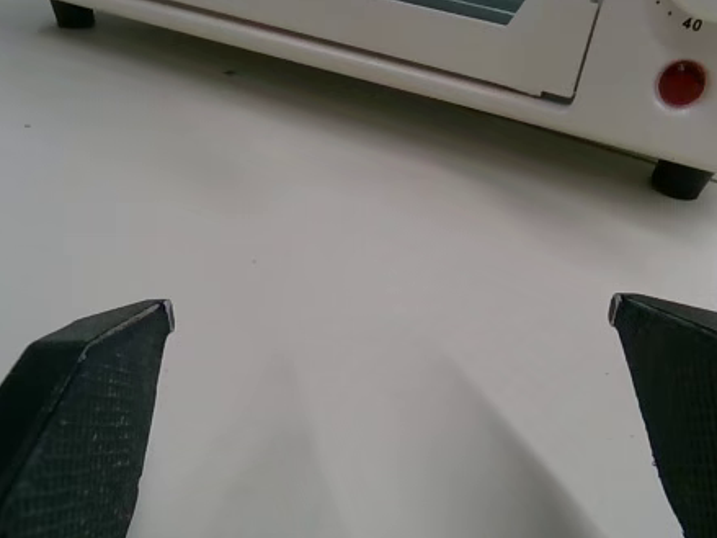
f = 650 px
**Question:** closest to cam between point x=396, y=422 and point x=263, y=321?
**Answer:** I'd say point x=396, y=422.

**Question:** Tell me how far into the scene point x=138, y=450 sits, measured from the camera. Report lengths in centimetres.
**Answer:** Roughly 8.9 centimetres.

**Question:** What's the distance between point x=445, y=471 and point x=263, y=321? Report lengths in centimetres.
**Answer:** 5.8 centimetres

**Question:** What distance is point x=480, y=237 from the camera at? Report lengths in centimetres.
**Answer:** 20.4 centimetres or so.

**Question:** Estimate depth: point x=445, y=471. Report lengths in centimetres.
**Answer:** Around 12.7 centimetres.

**Question:** Point x=480, y=237 and point x=574, y=530: distance? Report lengths in centimetres.
**Answer:** ~10.4 centimetres

**Question:** How far back from the lens is point x=588, y=48? Report lengths in centimetres.
**Answer:** 20.2 centimetres from the camera.

